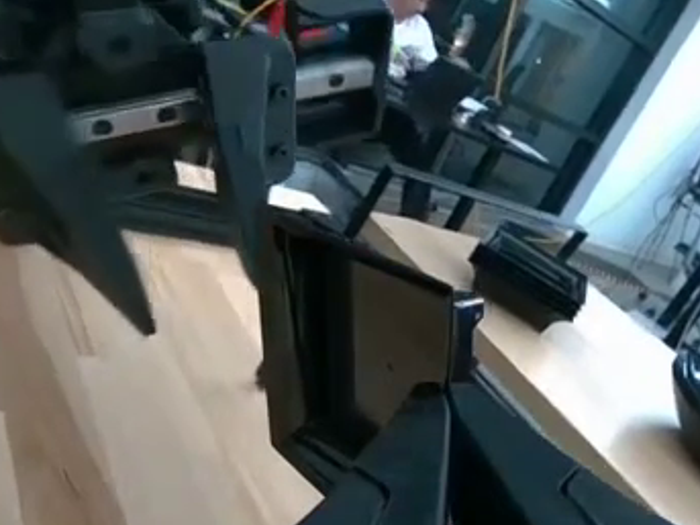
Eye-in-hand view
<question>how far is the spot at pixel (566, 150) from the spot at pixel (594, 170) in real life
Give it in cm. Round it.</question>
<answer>24 centimeters</answer>
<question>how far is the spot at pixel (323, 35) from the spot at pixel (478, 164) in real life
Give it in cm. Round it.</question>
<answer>323 centimeters</answer>
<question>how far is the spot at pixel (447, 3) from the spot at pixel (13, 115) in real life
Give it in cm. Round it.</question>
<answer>349 centimeters</answer>
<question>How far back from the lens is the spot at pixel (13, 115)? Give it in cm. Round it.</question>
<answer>18 centimeters</answer>
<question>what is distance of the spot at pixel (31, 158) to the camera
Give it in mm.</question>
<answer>180 millimeters</answer>
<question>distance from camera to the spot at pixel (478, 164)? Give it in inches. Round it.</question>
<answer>133 inches</answer>
